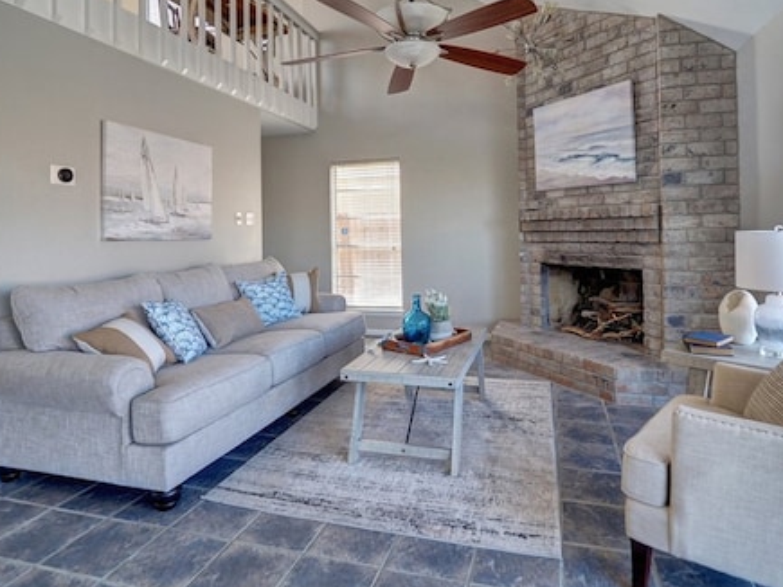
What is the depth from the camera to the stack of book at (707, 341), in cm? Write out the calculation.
Edge pixels: (681, 339), (733, 343)
Real span across the view ≈ 25.5 cm
Apparent span = √((733 − 681)² + (343 − 339)²) = 52 px
Focal length ≈ 490 px
Depth = focal length × real span ÷ apparent span = 490 × 25.5 ÷ 52 = 240.3 cm
